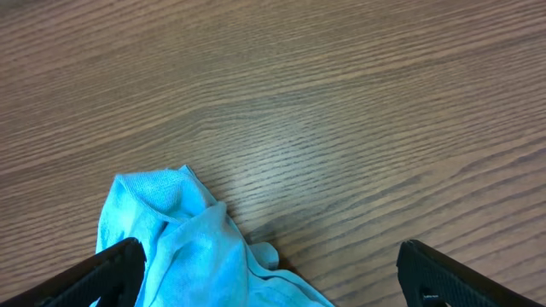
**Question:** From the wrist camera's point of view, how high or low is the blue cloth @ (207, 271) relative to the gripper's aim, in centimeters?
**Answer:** 6.2 down

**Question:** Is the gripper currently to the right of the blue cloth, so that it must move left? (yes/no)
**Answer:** yes

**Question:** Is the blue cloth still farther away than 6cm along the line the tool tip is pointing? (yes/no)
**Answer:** no

